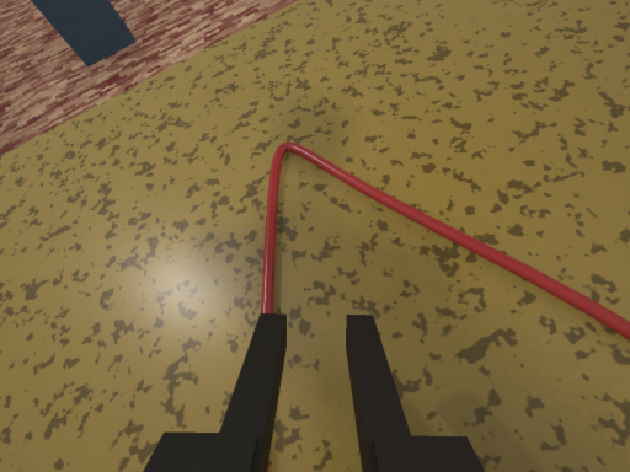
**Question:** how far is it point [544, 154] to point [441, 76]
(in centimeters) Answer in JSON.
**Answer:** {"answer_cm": 8.8}

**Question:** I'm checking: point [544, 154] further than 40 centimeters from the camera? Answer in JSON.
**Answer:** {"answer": false}

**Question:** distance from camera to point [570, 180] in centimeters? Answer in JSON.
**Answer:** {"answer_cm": 19.0}

